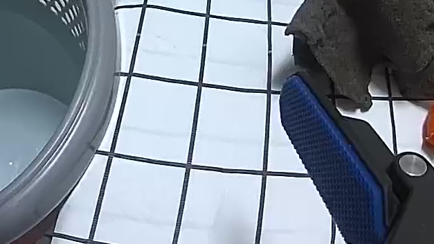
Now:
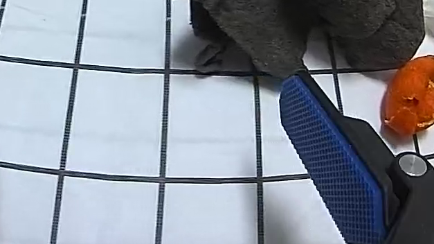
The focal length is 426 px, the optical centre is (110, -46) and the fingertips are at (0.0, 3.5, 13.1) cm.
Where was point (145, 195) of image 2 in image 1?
[252, 185]
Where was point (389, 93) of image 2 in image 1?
[430, 116]
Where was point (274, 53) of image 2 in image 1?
[350, 81]
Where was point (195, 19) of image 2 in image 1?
[296, 52]
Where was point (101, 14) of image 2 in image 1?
[218, 45]
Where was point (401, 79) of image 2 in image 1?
out of view
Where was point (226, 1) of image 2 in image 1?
[322, 39]
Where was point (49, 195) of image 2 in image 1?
[177, 184]
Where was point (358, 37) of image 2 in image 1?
[410, 71]
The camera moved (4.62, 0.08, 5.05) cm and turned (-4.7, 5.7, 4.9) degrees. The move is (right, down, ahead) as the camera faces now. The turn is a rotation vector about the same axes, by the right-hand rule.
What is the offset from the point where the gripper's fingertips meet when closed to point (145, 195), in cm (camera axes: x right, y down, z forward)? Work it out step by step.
Same point in image 1: (252, 185)
Lens distortion: too large to triangulate
Estimated depth ≈ 14.3 cm
Right of the camera ≈ 1.3 cm
Down from the camera ≈ 9.2 cm
From the fingertips = (right, down, depth) - fingertips = (1.3, 9.2, 14.3) - (0.0, 3.5, 13.1) = (1.3, 5.7, 1.2) cm
Between the fingers? no
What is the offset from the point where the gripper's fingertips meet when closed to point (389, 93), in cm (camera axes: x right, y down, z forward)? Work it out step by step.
Same point in image 1: (430, 116)
Lens distortion: too large to triangulate
Estimated depth ≈ 14.9 cm
Right of the camera ≈ 12.1 cm
Down from the camera ≈ 6.0 cm
From the fingertips = (right, down, depth) - fingertips = (12.1, 6.0, 14.9) - (0.0, 3.5, 13.1) = (12.1, 2.5, 1.8) cm
Between the fingers? no
